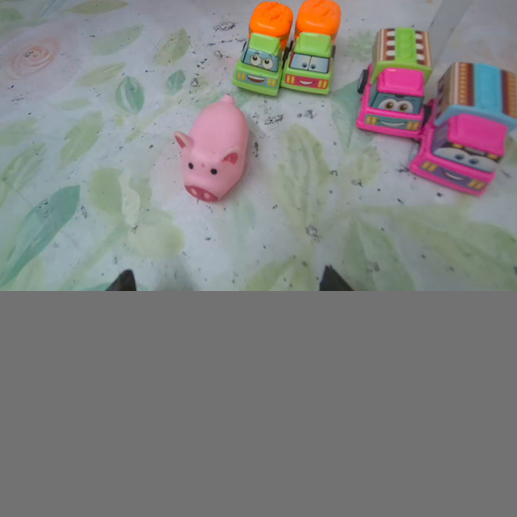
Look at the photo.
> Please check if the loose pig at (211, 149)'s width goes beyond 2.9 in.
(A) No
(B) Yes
A
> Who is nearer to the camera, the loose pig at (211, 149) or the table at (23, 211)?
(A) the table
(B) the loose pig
B
